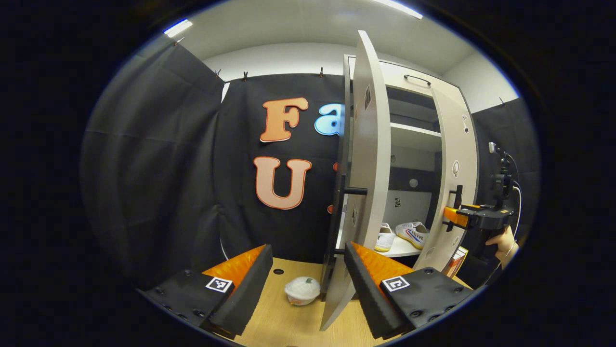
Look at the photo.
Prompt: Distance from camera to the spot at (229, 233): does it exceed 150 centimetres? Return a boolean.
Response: false

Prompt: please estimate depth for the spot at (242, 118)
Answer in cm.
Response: 91.2 centimetres

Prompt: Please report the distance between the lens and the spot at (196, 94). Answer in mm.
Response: 623 millimetres

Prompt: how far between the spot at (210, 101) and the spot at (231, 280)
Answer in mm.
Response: 1099 millimetres

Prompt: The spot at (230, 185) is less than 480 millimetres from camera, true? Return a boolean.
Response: false

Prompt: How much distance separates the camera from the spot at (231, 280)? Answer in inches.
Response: 2.8 inches

